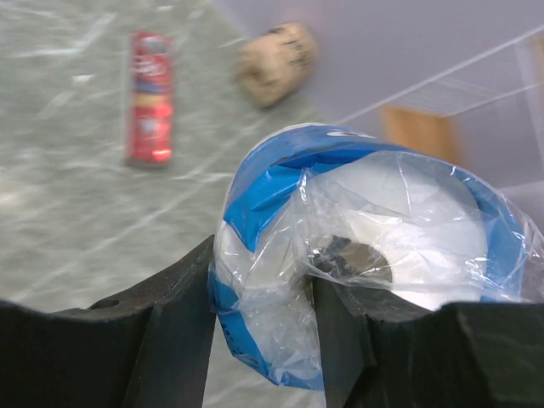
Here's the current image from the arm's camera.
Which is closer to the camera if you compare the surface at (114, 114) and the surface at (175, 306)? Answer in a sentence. The surface at (175, 306) is in front.
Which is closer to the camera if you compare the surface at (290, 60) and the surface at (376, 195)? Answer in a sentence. The surface at (376, 195) is in front.
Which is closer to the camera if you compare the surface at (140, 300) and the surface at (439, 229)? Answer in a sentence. The surface at (140, 300) is in front.
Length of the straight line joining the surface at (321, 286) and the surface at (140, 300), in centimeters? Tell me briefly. Somewhere around 5.6cm.
